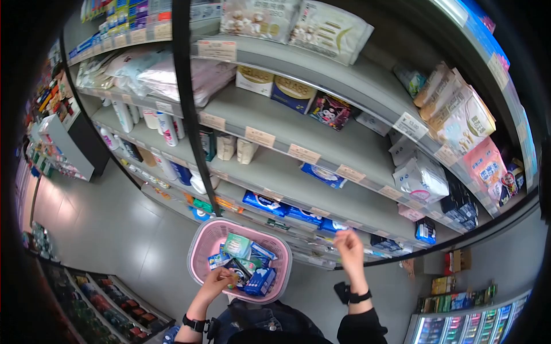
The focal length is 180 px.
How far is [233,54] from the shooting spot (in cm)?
18.2

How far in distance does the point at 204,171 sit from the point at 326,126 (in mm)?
332

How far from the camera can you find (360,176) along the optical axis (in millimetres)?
317

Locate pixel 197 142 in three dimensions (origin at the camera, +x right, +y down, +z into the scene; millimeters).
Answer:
(-192, -82, 345)

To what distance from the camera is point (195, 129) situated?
315mm

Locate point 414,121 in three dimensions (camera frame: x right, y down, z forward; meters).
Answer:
(0.178, -0.081, 0.184)

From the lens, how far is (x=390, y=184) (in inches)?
13.09

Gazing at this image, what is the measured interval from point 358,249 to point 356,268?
0.160 feet

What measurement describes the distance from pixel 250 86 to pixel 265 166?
0.778 ft

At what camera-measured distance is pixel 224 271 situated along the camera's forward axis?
46.1cm

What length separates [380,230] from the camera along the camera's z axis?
0.493 meters

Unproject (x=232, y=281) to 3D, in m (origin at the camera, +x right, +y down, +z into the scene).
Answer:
(-0.148, 0.285, 0.420)

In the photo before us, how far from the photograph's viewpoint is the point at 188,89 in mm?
231

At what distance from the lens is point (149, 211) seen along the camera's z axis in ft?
3.807

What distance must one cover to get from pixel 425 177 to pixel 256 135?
330mm

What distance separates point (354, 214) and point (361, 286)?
0.216 metres

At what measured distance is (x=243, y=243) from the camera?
76.3 cm

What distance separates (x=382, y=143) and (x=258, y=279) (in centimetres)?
68.2
